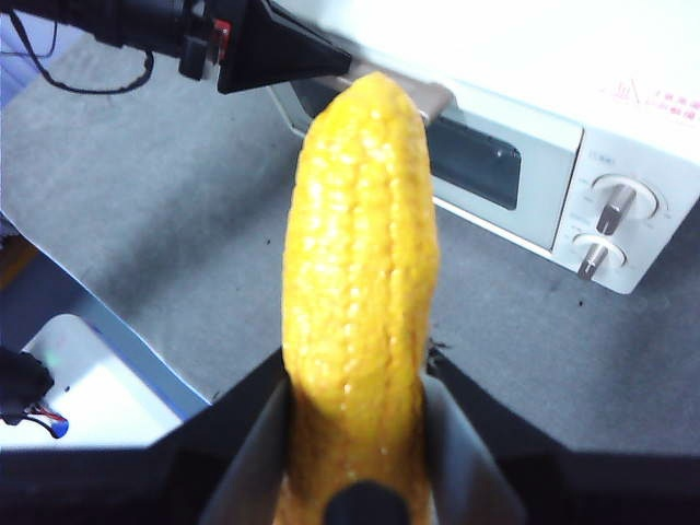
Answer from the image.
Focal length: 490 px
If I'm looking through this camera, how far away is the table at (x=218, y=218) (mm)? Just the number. 534
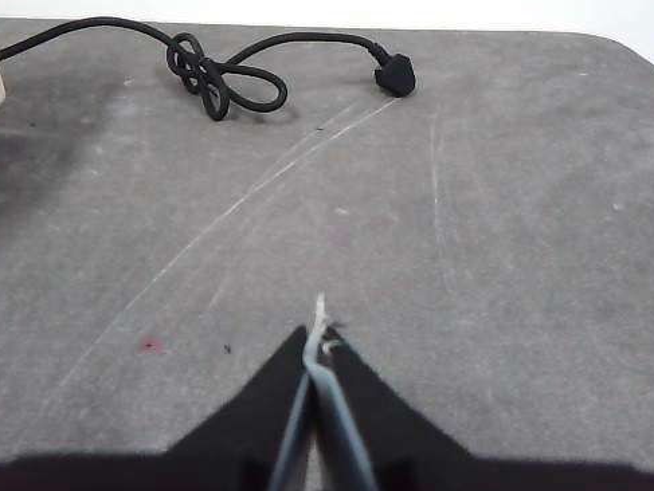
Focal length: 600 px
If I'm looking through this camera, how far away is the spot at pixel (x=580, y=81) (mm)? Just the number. 574
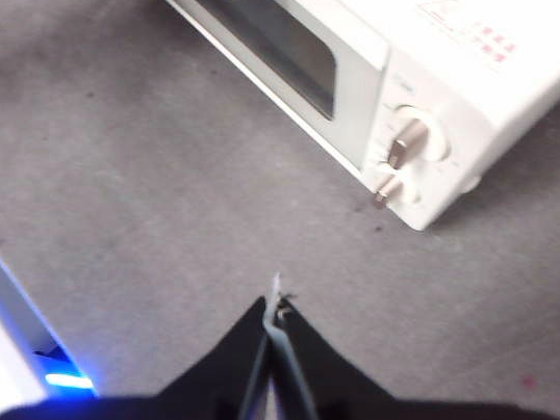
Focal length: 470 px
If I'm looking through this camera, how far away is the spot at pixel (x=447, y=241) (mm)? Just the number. 381
